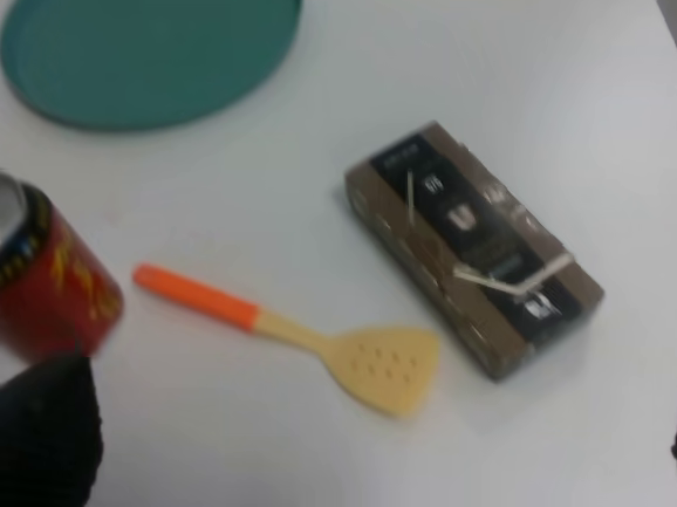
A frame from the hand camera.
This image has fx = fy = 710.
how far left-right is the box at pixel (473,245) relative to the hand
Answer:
2.2 in to the right
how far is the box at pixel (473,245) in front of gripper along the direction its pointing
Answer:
roughly 9.7 in
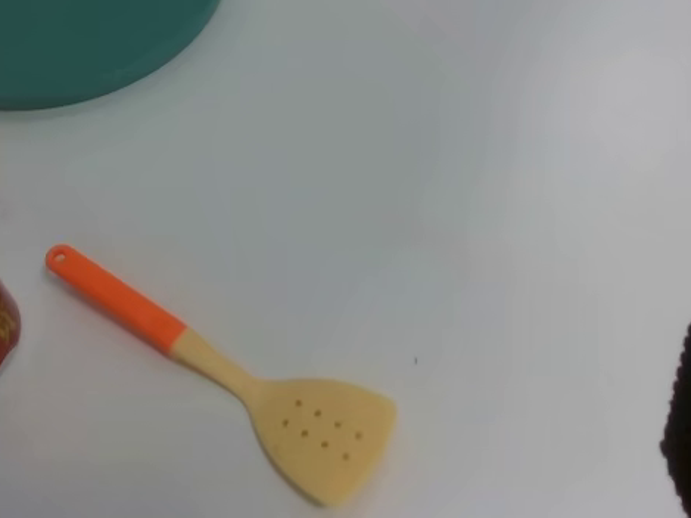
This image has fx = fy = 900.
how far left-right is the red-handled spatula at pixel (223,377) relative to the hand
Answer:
1.0 in to the left
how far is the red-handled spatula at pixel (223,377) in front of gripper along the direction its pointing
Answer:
roughly 9.0 in
